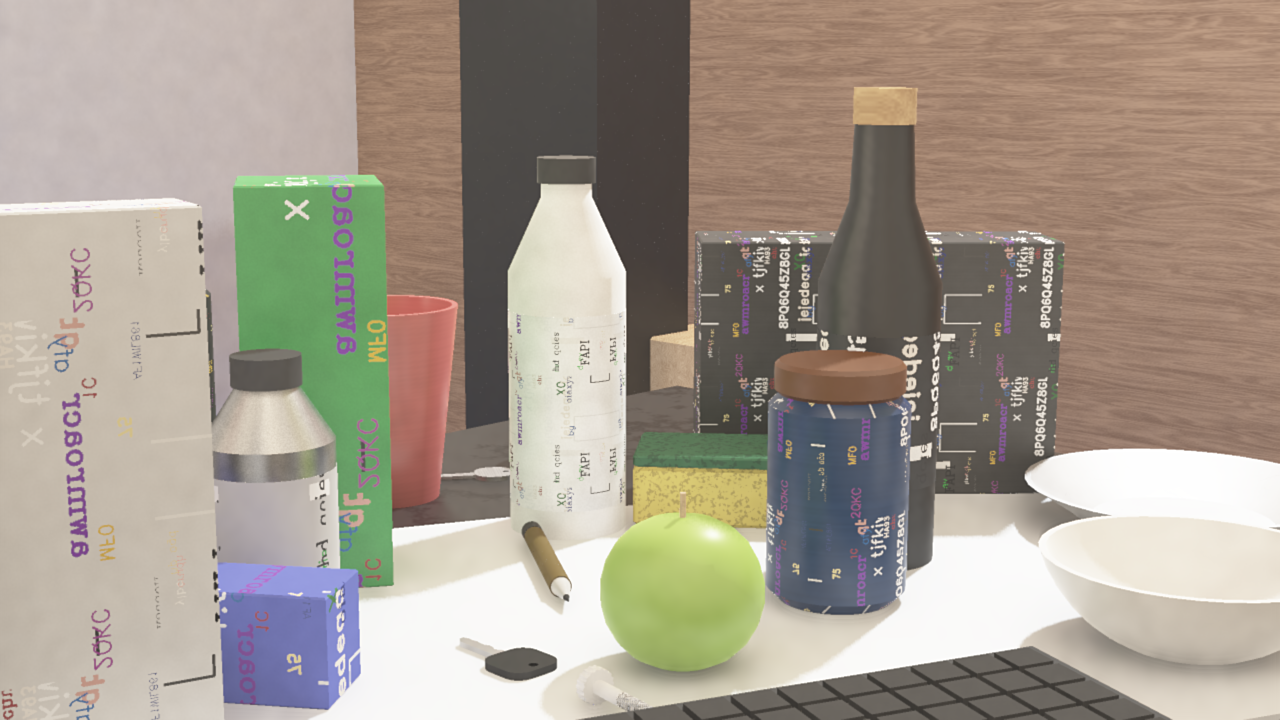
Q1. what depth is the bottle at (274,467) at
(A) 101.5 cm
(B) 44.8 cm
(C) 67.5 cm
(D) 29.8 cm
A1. (C) 67.5 cm

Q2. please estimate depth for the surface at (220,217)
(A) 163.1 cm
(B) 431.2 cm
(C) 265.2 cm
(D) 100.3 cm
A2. (B) 431.2 cm

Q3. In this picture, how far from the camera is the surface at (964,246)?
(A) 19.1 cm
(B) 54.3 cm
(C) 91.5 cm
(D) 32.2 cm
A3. (C) 91.5 cm

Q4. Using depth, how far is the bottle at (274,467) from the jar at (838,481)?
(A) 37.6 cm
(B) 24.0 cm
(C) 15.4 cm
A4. (B) 24.0 cm

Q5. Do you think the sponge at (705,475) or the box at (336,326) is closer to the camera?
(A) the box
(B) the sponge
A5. (A) the box

